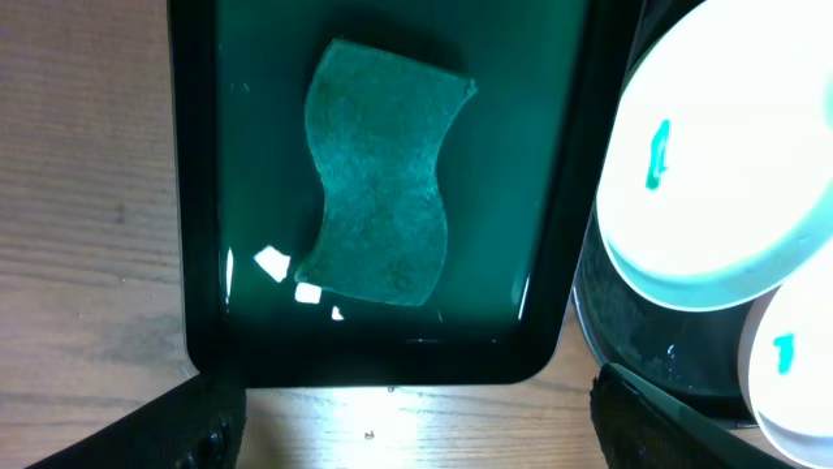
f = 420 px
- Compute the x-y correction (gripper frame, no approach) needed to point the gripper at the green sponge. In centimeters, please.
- left 1.8 centimeters and up 0.6 centimeters
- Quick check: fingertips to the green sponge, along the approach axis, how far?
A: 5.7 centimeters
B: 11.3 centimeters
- B: 11.3 centimeters
